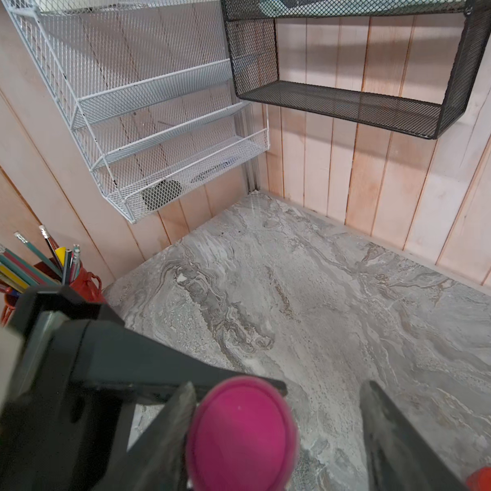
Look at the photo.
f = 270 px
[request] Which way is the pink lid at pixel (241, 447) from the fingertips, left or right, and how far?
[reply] 0.013 metres left
